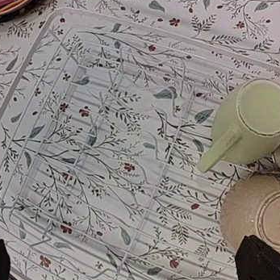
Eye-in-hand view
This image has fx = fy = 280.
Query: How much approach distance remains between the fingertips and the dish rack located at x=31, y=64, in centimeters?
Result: 38.4 cm
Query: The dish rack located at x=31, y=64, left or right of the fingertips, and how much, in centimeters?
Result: left 15.0 cm
